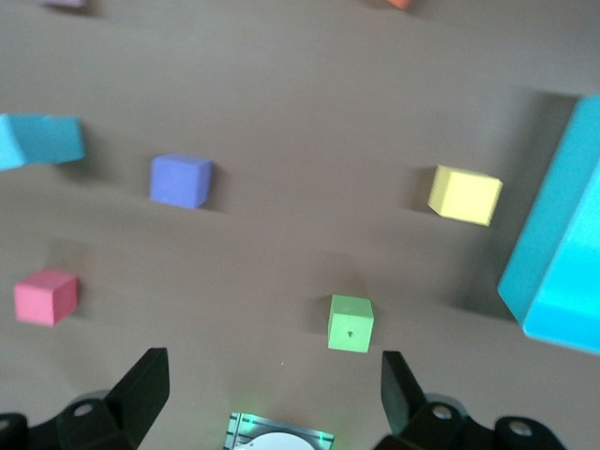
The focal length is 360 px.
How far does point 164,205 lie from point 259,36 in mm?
282

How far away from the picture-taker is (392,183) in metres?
0.527

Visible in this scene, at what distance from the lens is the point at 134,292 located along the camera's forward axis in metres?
0.605

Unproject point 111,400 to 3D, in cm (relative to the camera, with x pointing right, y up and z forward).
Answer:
(-6.1, -5.5, 11.4)

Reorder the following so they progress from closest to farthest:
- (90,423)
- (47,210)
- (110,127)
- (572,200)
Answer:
(90,423) → (572,200) → (110,127) → (47,210)

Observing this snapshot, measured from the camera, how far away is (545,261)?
18.26 inches

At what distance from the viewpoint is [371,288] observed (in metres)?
0.576

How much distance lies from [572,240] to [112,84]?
70.4 centimetres

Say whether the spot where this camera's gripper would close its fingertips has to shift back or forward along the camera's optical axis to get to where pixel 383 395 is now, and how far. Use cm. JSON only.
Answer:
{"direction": "back", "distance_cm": 2.0}

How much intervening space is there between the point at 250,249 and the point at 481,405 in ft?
1.585

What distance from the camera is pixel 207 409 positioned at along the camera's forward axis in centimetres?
66.7

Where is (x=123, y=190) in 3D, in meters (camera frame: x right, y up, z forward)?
(-0.276, 0.055, 0.556)

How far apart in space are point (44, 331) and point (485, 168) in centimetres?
77.8

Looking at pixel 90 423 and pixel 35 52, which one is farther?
pixel 35 52

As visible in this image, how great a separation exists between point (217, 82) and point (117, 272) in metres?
0.347

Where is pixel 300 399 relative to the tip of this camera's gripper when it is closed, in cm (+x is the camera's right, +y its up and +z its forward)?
(0.7, -25.1, 48.4)

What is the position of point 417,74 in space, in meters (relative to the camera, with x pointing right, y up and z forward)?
(0.154, 0.204, 0.483)

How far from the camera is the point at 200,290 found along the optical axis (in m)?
0.596

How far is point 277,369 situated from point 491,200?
43.7 centimetres

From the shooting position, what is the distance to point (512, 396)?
2.024ft

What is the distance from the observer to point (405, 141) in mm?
509

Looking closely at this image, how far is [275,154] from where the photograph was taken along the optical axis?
1.722 feet

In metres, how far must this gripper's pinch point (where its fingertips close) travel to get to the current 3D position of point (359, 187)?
0.397

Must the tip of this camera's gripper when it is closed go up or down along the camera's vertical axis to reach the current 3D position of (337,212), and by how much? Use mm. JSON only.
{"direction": "up", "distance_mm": 81}

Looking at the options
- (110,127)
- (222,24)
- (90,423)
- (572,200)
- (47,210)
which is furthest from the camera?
(47,210)

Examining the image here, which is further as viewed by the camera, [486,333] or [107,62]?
[486,333]

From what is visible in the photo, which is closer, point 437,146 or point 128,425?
point 128,425
